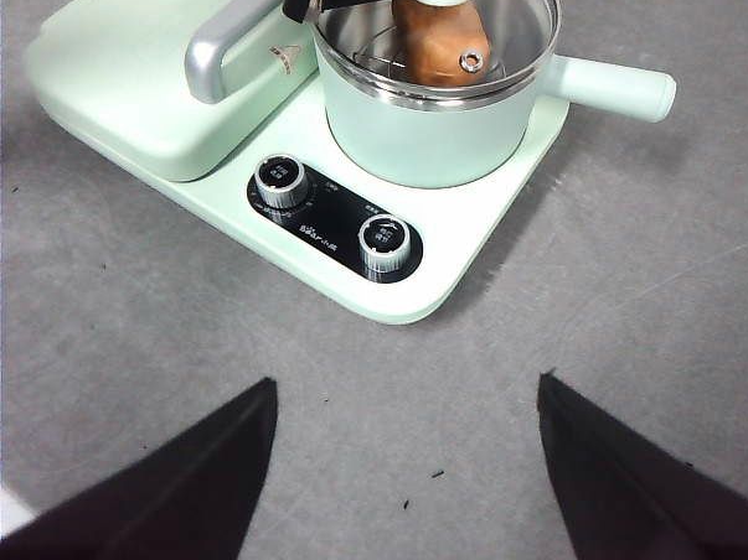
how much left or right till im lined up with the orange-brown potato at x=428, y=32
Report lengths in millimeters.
Right: 13 mm.

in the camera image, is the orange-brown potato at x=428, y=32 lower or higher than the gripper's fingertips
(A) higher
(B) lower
A

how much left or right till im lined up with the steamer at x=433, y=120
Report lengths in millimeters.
Right: 15 mm.

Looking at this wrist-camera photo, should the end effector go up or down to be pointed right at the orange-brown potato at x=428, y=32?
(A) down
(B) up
B

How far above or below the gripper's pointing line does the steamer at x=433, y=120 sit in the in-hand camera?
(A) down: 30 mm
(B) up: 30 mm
B

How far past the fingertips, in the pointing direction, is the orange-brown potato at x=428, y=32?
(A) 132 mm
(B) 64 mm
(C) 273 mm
C

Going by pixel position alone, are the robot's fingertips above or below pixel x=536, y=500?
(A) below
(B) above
B

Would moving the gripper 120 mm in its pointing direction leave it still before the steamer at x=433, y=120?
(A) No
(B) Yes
B

